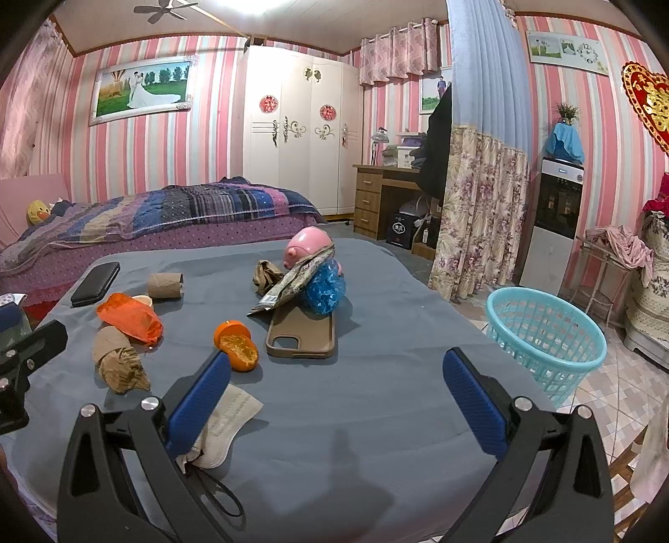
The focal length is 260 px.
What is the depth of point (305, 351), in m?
0.26
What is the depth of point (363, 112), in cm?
293.1
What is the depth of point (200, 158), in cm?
257.8
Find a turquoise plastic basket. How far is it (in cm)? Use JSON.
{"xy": [542, 331], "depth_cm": 39.9}
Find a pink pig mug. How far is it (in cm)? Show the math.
Pixel: (310, 238)
Edge pixels: (283, 257), (324, 231)
Span in the image = sqrt((324 - 283)^2 + (257 - 231)^2) = 49 px
Actual span: about 8.4 cm
Distance = focal length * actual span / span in the image = 260 * 8.4 / 49 = 44.6 cm
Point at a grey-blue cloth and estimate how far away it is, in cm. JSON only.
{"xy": [361, 447], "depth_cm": 16.6}
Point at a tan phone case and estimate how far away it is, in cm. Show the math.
Pixel: (312, 331)
Edge pixels: (269, 329), (334, 331)
Span in the image = sqrt((334 - 269)^2 + (331 - 329)^2) = 65 px
Actual span: about 7.9 cm
Distance = focal length * actual span / span in the image = 260 * 7.9 / 65 = 31.6 cm
